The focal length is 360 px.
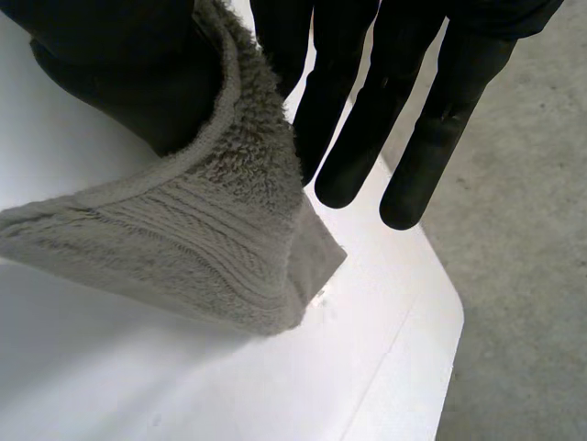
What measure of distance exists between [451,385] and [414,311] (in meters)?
0.376

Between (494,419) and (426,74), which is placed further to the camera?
(494,419)

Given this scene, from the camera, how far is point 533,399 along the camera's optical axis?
703 millimetres

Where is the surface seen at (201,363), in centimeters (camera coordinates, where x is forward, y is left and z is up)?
(26.9, 6.7, -10.9)

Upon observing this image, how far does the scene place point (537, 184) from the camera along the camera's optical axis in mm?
590

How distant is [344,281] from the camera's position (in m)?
0.442

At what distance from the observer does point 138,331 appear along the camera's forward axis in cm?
24.6

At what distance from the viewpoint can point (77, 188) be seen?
0.254 meters

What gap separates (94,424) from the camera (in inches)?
8.16

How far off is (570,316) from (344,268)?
1.533 feet

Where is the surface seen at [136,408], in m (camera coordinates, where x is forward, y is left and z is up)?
(0.226, 0.097, -0.120)

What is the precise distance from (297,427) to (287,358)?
56 millimetres

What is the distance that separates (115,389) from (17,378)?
0.052m

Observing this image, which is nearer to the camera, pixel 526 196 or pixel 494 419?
pixel 526 196

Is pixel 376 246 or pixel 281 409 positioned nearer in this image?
pixel 281 409

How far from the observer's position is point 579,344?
63.0 cm

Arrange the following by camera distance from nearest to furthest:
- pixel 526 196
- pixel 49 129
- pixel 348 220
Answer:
1. pixel 49 129
2. pixel 348 220
3. pixel 526 196

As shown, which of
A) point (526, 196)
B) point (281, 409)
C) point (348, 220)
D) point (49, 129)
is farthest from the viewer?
point (526, 196)

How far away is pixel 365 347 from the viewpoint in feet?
1.371

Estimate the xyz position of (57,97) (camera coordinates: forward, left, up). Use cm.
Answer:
(27.0, 17.6, 9.0)

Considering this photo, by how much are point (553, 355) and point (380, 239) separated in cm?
42.2

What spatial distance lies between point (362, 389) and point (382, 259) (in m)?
0.200

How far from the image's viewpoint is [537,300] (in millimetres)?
644
